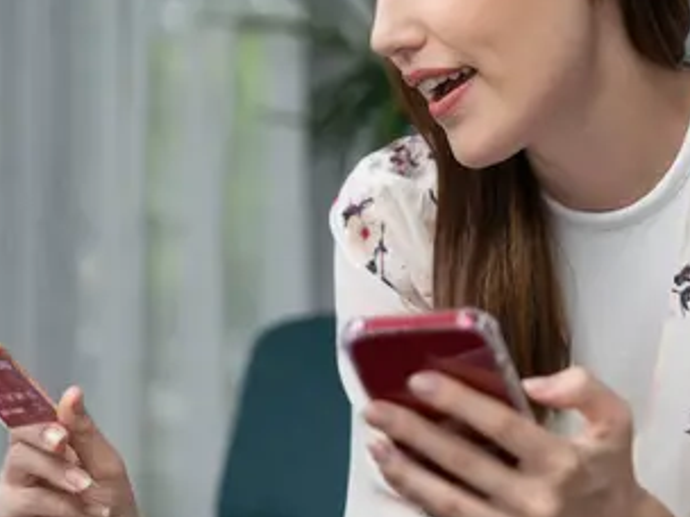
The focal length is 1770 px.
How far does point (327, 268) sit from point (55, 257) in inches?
18.6

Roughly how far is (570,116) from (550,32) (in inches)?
3.7

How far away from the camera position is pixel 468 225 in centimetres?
129

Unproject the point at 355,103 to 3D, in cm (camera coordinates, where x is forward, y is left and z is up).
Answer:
(277, -2, 24)

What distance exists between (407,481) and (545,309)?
0.44 metres

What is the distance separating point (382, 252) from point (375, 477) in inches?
6.5

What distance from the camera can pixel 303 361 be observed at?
2042 mm

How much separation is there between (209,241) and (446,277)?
1.59m

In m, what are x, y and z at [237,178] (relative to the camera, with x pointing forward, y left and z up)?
(2.90, 0.18, 0.13)

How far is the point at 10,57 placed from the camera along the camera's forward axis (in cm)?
272

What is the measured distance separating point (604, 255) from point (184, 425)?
164 cm

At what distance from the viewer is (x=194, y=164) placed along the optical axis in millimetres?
2833

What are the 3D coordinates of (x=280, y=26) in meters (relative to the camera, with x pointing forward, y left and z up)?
(2.71, 0.10, 0.36)

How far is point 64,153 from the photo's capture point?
2.75m

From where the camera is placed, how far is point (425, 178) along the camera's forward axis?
1.35m

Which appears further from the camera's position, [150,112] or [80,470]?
[150,112]

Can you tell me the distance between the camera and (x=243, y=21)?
2.75m

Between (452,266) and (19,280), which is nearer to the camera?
(452,266)

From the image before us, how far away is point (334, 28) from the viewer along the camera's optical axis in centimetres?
276

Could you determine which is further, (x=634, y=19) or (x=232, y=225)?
(x=232, y=225)

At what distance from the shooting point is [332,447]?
1959 mm
